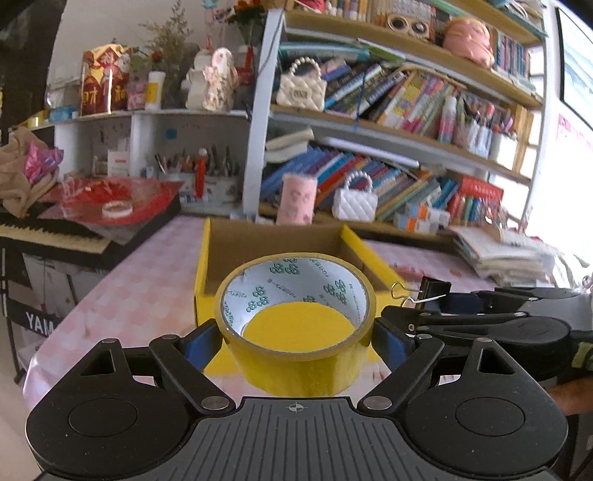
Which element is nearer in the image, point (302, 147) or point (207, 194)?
point (302, 147)

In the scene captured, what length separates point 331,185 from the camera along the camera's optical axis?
79.0 cm

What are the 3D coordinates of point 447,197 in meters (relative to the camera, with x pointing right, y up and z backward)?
(0.498, 0.195, -0.810)

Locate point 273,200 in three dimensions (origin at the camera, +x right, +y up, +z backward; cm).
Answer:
(-7.2, 16.1, -79.9)

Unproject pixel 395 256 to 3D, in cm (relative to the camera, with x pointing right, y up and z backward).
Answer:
(25.6, -0.2, -70.0)

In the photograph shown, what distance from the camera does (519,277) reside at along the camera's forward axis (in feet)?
2.019

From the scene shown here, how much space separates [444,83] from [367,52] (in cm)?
27.8

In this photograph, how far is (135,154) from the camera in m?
0.735

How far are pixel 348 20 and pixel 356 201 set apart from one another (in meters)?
0.526

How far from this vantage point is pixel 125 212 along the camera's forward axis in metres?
0.550

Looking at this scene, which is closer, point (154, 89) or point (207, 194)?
point (154, 89)

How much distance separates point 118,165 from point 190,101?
0.390 meters

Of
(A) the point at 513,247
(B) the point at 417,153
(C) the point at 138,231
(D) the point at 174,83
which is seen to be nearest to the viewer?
(C) the point at 138,231

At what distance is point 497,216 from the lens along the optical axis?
2.574 ft

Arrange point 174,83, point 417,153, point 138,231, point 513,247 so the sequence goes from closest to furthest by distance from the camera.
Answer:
point 138,231 < point 513,247 < point 174,83 < point 417,153

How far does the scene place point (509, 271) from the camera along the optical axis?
61.5 centimetres

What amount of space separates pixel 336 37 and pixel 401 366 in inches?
34.36

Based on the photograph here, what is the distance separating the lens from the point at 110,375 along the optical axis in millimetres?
62

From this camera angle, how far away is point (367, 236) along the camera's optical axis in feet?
2.640

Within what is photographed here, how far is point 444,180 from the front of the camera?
0.824 m

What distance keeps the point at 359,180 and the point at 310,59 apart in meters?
0.372

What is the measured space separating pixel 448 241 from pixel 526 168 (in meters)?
0.454
